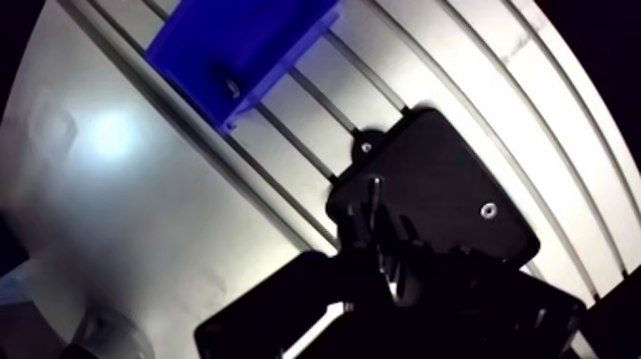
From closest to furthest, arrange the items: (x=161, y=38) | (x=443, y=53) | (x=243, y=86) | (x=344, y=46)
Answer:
(x=161, y=38)
(x=443, y=53)
(x=344, y=46)
(x=243, y=86)

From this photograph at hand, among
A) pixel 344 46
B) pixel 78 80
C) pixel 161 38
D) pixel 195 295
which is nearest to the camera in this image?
pixel 161 38

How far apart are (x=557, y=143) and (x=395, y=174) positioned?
0.593ft

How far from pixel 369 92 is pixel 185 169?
213mm

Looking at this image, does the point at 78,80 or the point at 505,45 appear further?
the point at 78,80

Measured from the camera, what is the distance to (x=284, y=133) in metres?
0.37

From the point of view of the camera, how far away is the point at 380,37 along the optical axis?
315mm

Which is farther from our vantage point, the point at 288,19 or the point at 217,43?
the point at 217,43

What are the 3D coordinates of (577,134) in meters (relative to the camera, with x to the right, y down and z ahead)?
(0.278, -0.051, 0.298)

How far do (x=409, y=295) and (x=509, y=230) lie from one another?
0.28 meters

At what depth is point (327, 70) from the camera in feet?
1.10

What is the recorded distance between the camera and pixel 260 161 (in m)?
0.38

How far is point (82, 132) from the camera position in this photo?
0.41m

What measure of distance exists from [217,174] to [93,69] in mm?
206

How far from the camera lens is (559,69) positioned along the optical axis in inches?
11.31

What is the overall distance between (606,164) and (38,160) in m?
0.75

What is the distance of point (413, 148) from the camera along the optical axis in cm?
33.9

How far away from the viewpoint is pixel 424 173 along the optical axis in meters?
0.34

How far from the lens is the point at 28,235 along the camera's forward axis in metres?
0.51

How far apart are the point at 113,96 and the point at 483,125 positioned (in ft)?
1.34

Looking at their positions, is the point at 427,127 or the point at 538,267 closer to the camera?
the point at 427,127

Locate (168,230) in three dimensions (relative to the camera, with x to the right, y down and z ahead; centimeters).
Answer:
(-17.0, 5.8, 42.5)

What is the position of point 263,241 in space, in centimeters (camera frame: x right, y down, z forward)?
(-4.7, 6.4, 40.1)
